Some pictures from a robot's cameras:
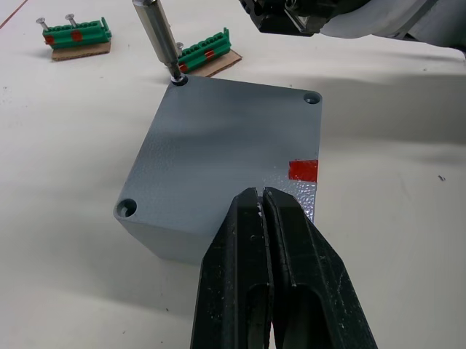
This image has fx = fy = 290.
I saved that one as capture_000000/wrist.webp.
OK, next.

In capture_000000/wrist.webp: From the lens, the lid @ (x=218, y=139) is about 11.6 centimetres away.
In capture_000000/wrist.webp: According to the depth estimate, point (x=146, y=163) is 11.0 centimetres from the camera.
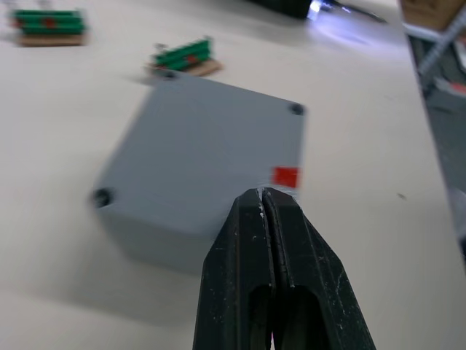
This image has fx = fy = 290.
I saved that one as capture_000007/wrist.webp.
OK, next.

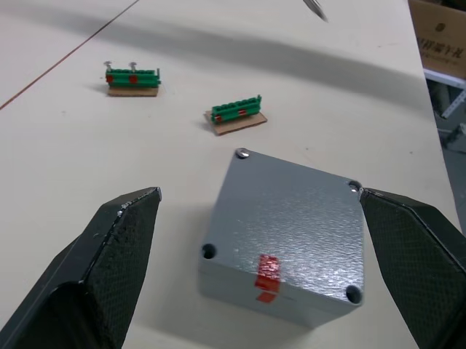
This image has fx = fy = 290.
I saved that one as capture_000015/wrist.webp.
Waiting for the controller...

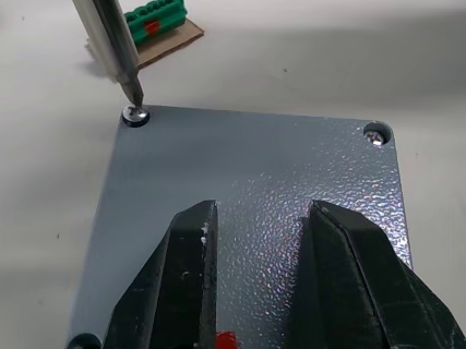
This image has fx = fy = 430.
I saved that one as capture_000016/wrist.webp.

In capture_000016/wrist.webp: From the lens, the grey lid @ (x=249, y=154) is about 11.3 centimetres away.
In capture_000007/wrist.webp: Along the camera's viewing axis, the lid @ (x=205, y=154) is 11.0 centimetres out.
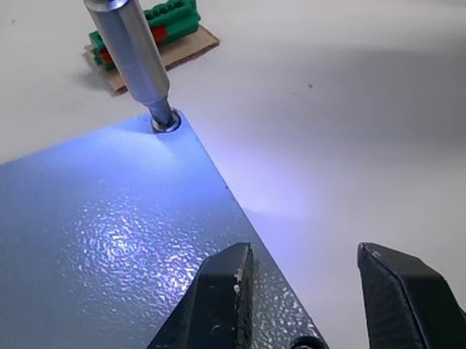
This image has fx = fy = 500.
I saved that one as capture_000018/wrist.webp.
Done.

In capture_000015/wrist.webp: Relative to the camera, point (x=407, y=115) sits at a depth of 30.8 centimetres.
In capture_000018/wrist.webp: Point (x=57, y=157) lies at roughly 12.8 centimetres from the camera.
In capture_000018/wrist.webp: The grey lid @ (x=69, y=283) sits 10.7 centimetres from the camera.
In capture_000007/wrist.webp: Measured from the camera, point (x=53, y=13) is 20.7 centimetres away.
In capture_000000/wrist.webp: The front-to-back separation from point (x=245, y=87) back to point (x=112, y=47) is 10.1 centimetres.
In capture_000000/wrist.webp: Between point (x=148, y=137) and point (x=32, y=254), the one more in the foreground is point (x=148, y=137).
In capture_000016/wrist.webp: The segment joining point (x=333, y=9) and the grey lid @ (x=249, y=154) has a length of 15.2 centimetres.
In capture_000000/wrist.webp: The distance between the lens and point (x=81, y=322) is 13.1 centimetres.
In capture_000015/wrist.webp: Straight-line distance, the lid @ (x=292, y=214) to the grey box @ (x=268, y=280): 3.5 centimetres.
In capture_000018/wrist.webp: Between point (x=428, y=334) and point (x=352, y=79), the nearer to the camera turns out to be point (x=428, y=334).
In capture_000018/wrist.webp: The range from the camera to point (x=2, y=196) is 12.1 centimetres.
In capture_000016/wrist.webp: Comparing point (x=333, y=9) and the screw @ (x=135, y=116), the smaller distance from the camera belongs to the screw @ (x=135, y=116).
